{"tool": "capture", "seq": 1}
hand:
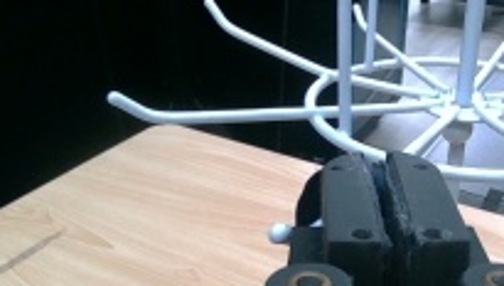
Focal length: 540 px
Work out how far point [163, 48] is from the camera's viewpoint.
approx. 1475mm
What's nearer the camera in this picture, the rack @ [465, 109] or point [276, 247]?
the rack @ [465, 109]
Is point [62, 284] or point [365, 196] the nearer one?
point [365, 196]
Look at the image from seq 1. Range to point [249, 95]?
approx. 1509mm
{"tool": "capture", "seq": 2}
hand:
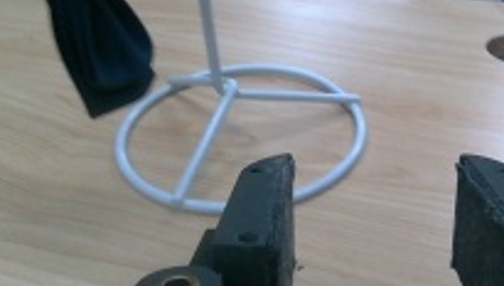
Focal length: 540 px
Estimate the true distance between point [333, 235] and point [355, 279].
approx. 27mm
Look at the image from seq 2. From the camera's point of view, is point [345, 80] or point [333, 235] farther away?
point [345, 80]
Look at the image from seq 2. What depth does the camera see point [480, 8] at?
approx. 421mm
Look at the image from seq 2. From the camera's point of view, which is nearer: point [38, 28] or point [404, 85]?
point [404, 85]
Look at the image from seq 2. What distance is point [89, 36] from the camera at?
approx. 200mm
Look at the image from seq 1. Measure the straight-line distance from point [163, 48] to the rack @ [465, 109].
approx. 1363mm
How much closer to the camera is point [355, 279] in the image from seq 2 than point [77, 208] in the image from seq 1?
283mm
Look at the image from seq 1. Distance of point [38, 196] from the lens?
approx. 520mm
